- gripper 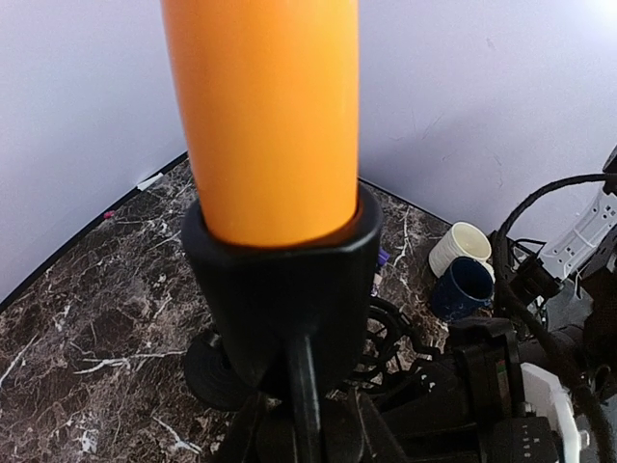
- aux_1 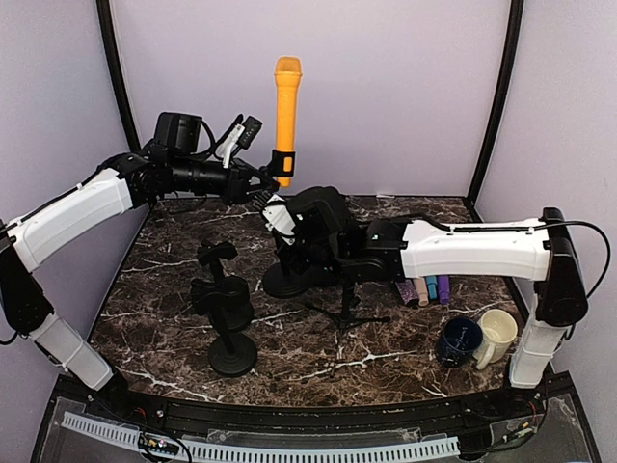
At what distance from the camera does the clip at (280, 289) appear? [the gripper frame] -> 0.061 m
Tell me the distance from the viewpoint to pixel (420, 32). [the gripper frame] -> 0.550 m
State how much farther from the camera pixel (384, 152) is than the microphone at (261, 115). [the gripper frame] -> 0.710 m
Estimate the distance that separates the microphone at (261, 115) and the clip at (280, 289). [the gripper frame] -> 0.031 m
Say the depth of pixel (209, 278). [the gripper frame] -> 0.062 m
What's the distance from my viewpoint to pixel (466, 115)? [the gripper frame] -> 0.612 m
